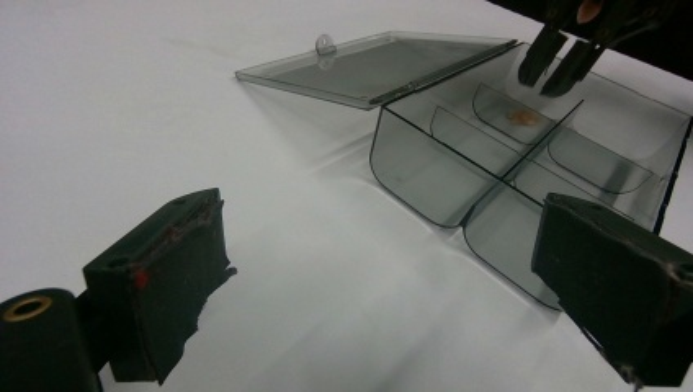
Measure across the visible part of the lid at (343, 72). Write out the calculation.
Real size: about 15.9 cm
Edge pixels: (237, 78), (471, 66)
Size in the image = sqrt((471 - 237)^2 + (78 - 66)^2) = 234 px
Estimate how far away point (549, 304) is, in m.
0.157
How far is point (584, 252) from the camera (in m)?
0.077
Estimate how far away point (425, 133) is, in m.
0.158
